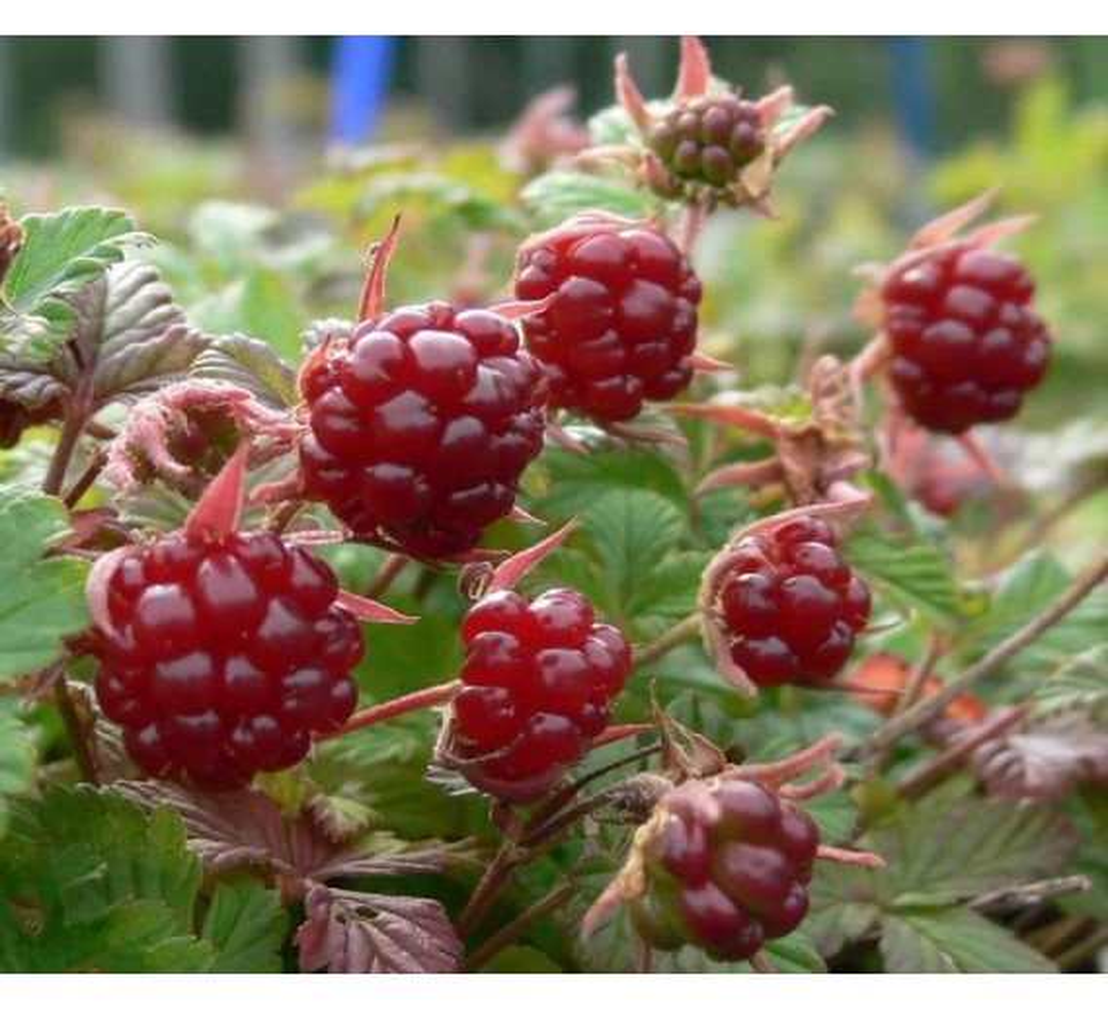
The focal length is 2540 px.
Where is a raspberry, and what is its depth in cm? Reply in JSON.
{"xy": [225, 656], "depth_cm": 14.2}
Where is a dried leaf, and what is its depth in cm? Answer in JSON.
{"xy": [375, 933], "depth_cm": 15.9}
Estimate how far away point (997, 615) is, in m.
0.23
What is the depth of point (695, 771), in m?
0.15
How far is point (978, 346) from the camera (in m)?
0.20
